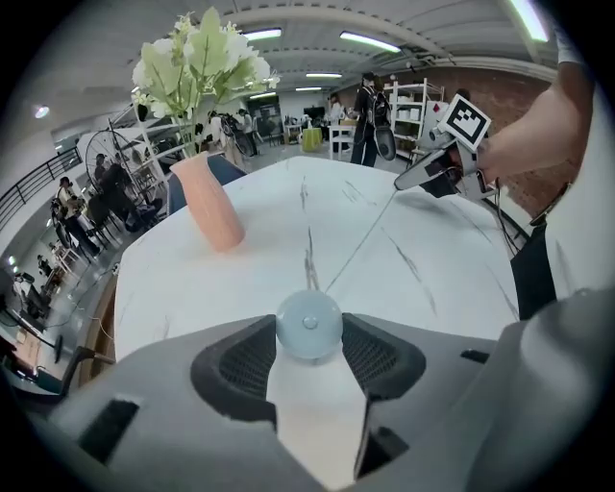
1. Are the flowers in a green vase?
No, the vase is pinkish-orange.
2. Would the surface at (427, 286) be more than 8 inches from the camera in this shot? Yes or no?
no
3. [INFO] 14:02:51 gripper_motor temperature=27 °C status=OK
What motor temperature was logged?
The logged gripper motor temperature was 27 °C.
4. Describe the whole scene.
A gripper holds a round, pale blue object over a white table with dark veins. A pinkish vase of pale flowers stands on the left, and an arm with a device bearing a black-and-white marker reaches in from the right. Behind the table is a large room with people, shelves and ceiling lights.
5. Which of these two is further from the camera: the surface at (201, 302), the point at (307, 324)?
the surface at (201, 302)
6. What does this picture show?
A wide-angle view of a gripper holding a round, pale blue object at a white marbled table with a vase of flowers, in a busy indoor workspace.
